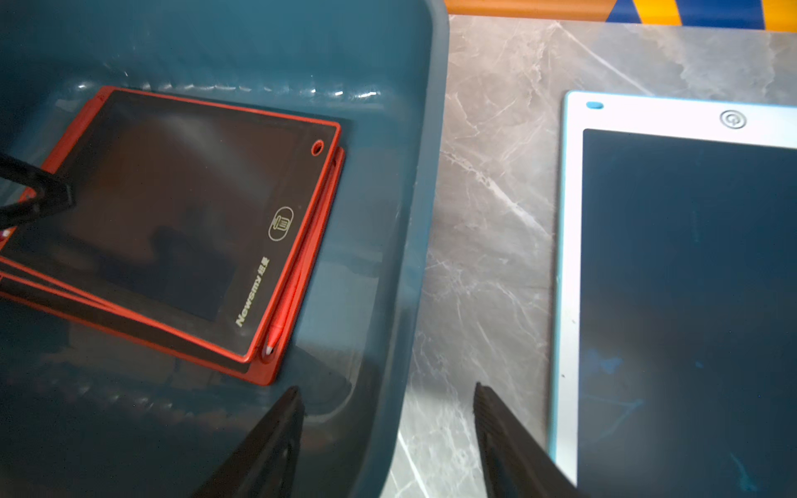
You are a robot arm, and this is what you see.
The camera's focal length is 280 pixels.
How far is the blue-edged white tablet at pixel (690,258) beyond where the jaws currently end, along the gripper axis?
About 0.071 m.
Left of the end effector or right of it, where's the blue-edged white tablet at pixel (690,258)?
Right.
